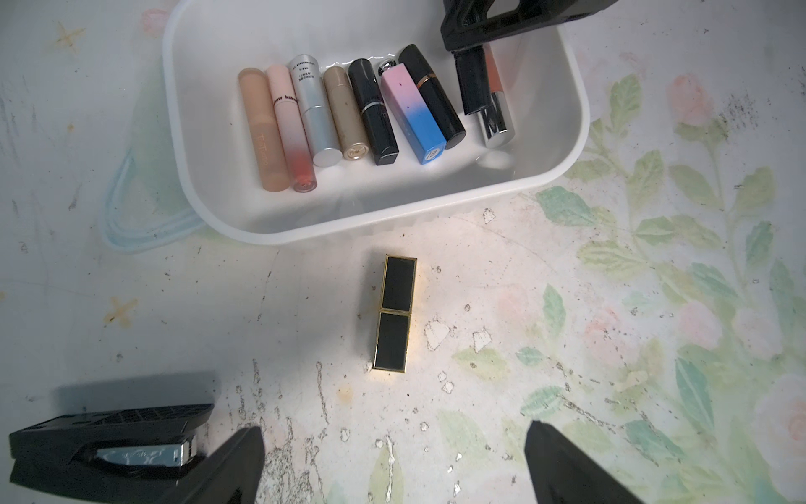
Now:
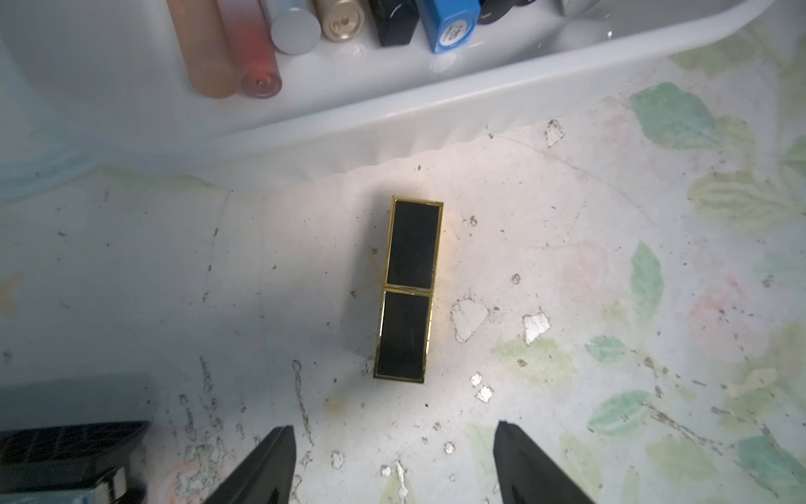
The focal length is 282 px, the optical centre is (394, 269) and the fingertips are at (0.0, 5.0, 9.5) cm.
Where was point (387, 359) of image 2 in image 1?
[381, 356]
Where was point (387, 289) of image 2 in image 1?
[382, 311]
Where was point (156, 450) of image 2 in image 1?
[216, 426]
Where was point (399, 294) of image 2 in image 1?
[389, 314]
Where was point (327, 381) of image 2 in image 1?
[339, 376]
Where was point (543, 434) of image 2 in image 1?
[489, 417]
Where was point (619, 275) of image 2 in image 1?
[535, 306]
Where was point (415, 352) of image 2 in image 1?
[399, 352]
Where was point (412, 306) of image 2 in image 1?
[397, 321]
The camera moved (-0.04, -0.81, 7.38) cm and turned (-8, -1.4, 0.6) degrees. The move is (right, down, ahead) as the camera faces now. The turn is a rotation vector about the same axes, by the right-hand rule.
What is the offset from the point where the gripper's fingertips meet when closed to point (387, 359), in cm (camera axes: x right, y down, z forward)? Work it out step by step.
Match in image 1: (381, 356)
Lens distortion: small
With the camera's turn undone = (381, 356) rotated by (8, 1.4, -0.6) degrees = (389, 314)
Parallax in y = 314 - 359 = -45 px
Pixels from centre = 314 - 269 = 45 px
Depth = (focal length * move down - pixels from centre * move ahead) / parallax = (282 * (-0.81) - 45 * 7.38) / (-45) = (-228.42 - 332.1) / (-45) = -560.52 / (-45) = 12.5 cm
Right of the camera: about -0.3 cm
Down from the camera: about 3.7 cm
From the fingertips = (right, down, depth) - fingertips = (-0.3, 3.7, 12.5) - (0.0, 5.0, 9.5) = (-0.3, -1.3, 3.0) cm
Is that point where the fingertips would close? no
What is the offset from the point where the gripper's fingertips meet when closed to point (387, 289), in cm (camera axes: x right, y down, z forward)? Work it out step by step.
Match in image 1: (382, 311)
Lens distortion: small, but non-square pixels can throw off triangulation
Estimated depth: about 12.4 cm
Right of the camera = (x - centre x) * depth / focal length = (387 - 394) * 12.4 / 282 = -0.3 cm
Down from the camera = (y - centre y) * depth / focal length = (289 - 269) * 12.4 / 282 = 0.9 cm
From the fingertips = (right, down, depth) - fingertips = (-0.3, 0.9, 12.4) - (0.0, 5.0, 9.5) = (-0.3, -4.1, 2.9) cm
Is that point where the fingertips would close? no
